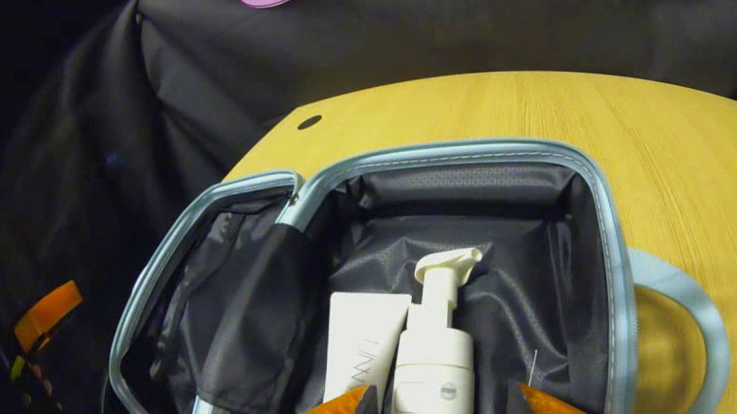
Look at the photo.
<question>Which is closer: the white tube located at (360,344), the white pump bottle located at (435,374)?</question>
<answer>white pump bottle</answer>
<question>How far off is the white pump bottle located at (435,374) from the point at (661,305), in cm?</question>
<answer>18.1</answer>
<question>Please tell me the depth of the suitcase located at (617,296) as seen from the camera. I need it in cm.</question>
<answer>10.4</answer>
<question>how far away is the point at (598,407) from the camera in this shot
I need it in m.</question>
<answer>0.077</answer>
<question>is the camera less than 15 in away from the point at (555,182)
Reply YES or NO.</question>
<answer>YES</answer>
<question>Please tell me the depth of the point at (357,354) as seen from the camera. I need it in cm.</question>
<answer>16.9</answer>
